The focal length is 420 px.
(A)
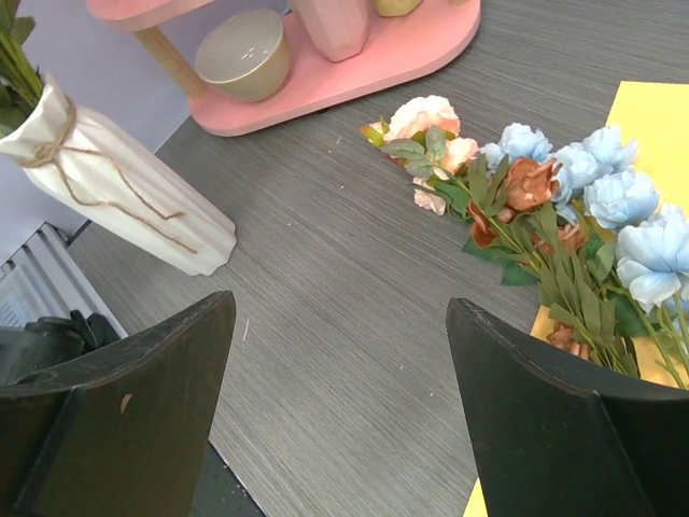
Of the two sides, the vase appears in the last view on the left.
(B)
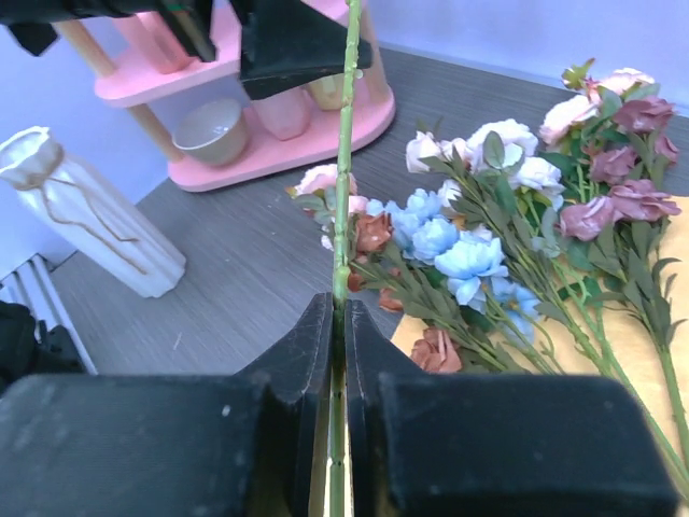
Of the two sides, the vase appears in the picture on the left.
